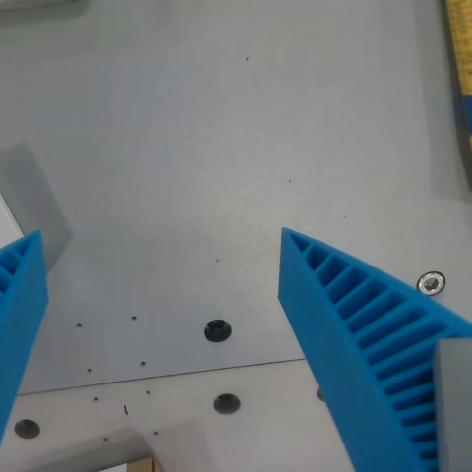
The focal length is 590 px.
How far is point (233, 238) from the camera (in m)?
0.358
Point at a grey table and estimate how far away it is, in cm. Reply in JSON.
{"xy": [166, 147], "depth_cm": 33.3}
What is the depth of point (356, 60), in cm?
31.4
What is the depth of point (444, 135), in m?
0.332
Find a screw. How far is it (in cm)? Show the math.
Position in the image: (430, 283)
Endpoints: (420, 277), (443, 289)
Size in pixels = √((443 − 420)² + (289 − 277)²) = 26 px
Real size ≈ 1.7 cm
Distance from the camera = focal length × real size / size in pixels = 590 × 1.7 / 26 = 38.6 cm
